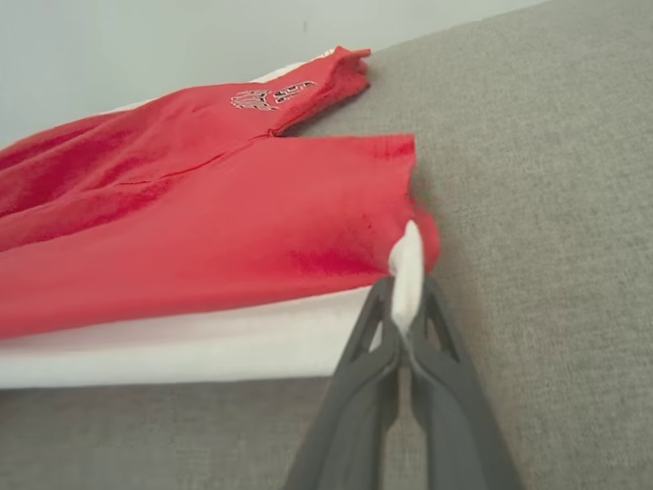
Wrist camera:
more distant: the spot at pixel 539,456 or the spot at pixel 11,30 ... the spot at pixel 11,30
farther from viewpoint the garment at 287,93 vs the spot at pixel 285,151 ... the garment at 287,93
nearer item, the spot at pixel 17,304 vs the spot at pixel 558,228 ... the spot at pixel 558,228
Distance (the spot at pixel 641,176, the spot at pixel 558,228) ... 41 mm
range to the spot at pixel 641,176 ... 165 mm
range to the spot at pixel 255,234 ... 188 mm
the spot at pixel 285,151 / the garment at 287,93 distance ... 83 mm
